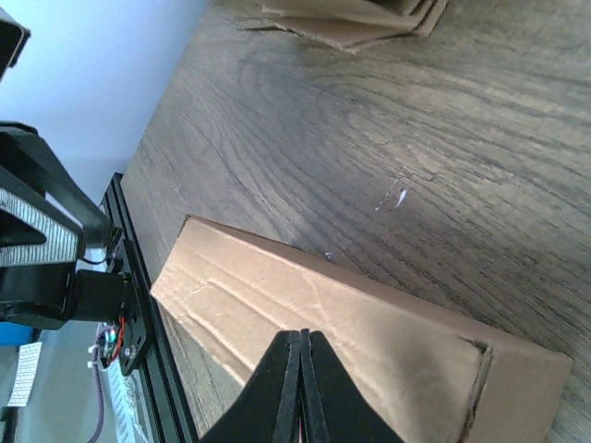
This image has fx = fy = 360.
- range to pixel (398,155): 0.231 meters
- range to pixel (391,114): 0.243 meters
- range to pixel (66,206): 0.190 meters
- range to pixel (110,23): 0.560 meters
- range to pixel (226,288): 0.165 meters
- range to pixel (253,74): 0.393 meters
